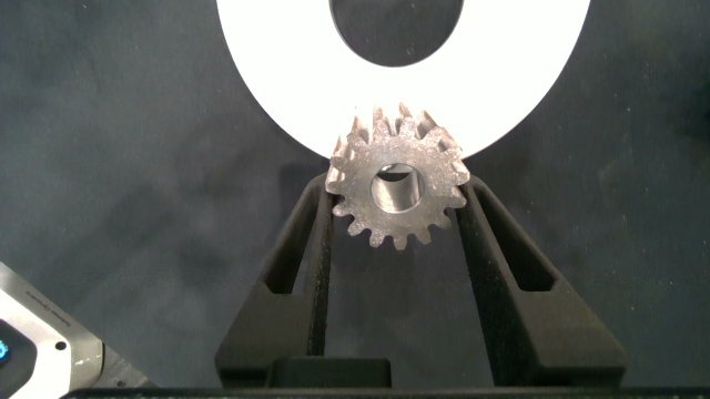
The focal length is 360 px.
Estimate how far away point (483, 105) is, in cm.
14.4
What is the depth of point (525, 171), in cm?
16.0
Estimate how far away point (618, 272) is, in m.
0.17
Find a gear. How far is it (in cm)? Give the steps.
Pixel: (383, 165)
Edge pixels: (340, 136), (450, 223)
Span in pixels = sqrt((450 - 340)**2 + (223 - 136)**2) = 140 px
True span ~ 4.1 cm
Distance = focal length * true span / span in pixels = 360 * 4.1 / 140 = 10.5 cm
